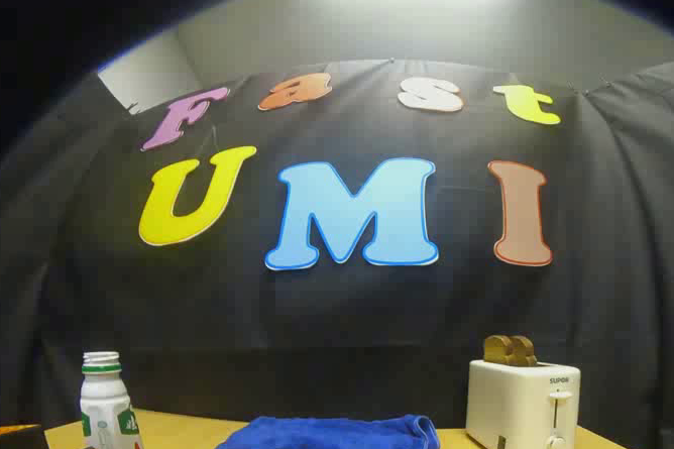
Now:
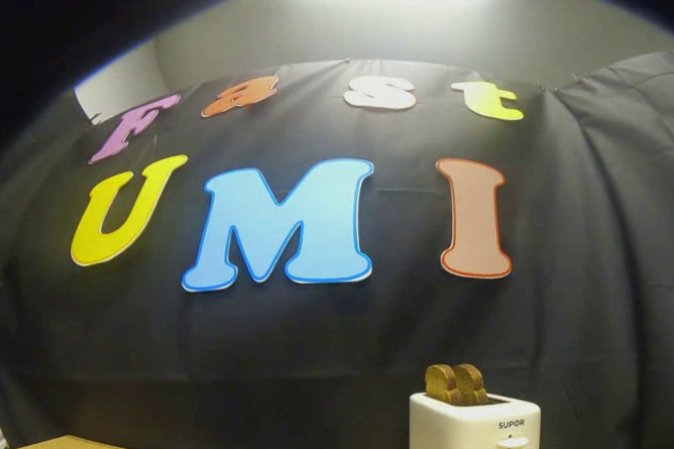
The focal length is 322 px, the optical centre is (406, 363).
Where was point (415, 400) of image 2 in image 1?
[475, 364]
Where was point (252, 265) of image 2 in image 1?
[333, 248]
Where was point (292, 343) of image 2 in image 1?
[368, 317]
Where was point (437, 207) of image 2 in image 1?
[489, 203]
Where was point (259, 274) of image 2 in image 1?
[340, 256]
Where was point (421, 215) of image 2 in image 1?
[475, 210]
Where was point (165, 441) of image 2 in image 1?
[235, 408]
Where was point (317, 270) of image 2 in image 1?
[391, 255]
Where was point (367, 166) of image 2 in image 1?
[429, 166]
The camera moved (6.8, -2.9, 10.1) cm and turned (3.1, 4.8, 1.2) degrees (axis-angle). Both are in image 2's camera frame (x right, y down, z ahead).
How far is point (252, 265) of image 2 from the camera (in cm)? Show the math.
In image 1: (333, 248)
Lens distortion: too large to triangulate
Estimated depth: about 51.7 cm
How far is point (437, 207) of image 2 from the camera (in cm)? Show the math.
In image 1: (489, 203)
Lens distortion: too large to triangulate
Estimated depth: about 59.5 cm
